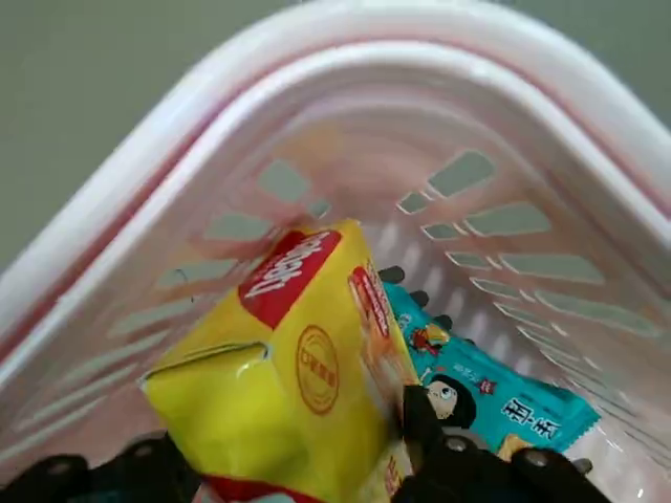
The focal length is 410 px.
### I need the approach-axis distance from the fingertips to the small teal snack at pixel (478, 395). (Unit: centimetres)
2.4 centimetres

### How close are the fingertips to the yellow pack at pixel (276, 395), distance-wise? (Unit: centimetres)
7.1 centimetres

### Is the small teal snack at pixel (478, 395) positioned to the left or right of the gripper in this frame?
right

